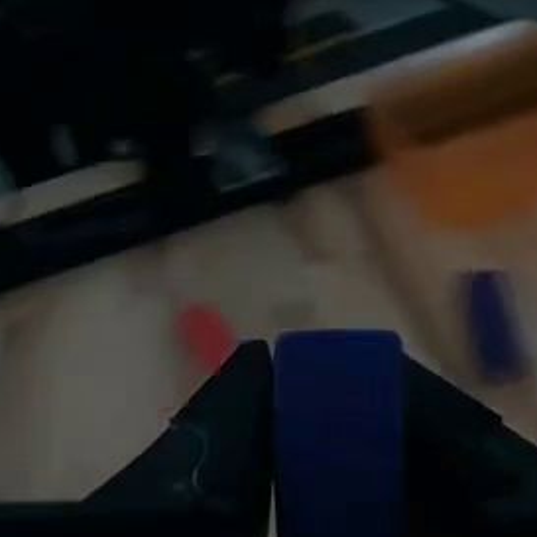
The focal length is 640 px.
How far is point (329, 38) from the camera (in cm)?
313.1
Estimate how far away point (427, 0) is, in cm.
316.2
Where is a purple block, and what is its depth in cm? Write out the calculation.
Location: (339, 435)
Edges: (274, 442), (404, 442)
Size in pixels = 404 - 274 = 130 px
Real size: about 1.5 cm
Distance = focal length * real size / size in pixels = 640 * 1.5 / 130 = 7.4 cm
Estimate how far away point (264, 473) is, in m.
0.083
